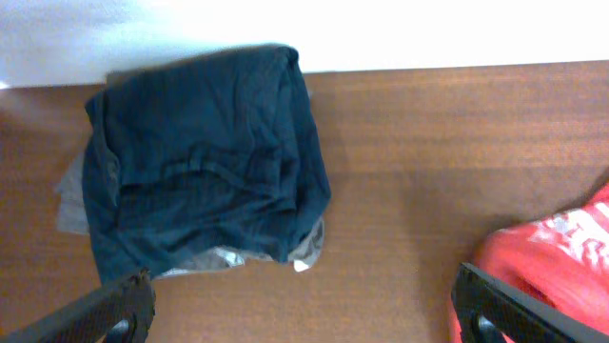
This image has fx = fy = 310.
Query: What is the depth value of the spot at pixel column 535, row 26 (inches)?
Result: Roughly 14.0 inches
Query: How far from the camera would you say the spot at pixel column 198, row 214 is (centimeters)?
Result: Roughly 32.8 centimeters
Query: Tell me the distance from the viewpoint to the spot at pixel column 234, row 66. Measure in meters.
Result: Roughly 0.348 meters
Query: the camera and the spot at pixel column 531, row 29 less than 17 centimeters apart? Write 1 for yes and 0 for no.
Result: 0
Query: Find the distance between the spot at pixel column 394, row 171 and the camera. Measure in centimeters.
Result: Roughly 39.8 centimeters
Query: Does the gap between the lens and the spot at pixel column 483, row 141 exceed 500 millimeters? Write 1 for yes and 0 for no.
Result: 0
